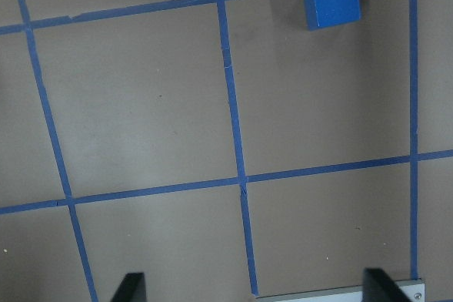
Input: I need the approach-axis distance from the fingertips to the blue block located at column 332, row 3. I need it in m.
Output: 0.261 m
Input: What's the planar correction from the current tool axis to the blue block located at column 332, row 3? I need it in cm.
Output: Right: 10.7 cm and up: 19.3 cm
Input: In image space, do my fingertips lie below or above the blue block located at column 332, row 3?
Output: Below
